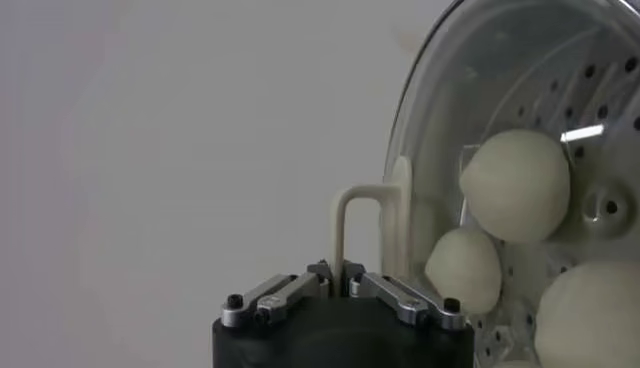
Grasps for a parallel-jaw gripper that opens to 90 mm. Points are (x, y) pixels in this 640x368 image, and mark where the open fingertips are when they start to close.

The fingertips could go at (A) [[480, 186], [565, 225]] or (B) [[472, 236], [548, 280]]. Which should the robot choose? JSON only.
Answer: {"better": "A", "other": "misses"}

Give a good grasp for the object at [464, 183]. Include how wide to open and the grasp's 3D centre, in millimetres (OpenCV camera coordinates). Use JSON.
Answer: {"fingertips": [[503, 243], [542, 127]], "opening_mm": 89, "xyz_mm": [136, 3, 223]}

